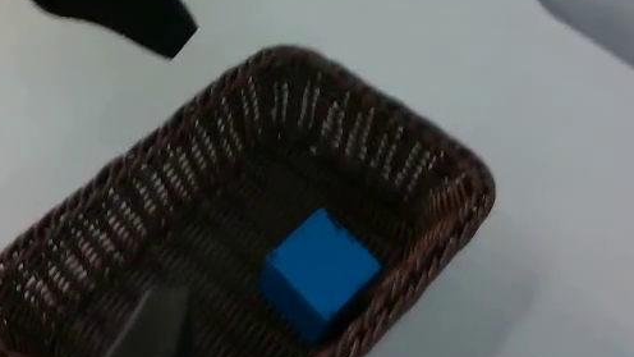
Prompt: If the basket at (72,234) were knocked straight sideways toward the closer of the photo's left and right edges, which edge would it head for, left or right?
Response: left

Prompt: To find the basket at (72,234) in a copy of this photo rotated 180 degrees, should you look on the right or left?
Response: right

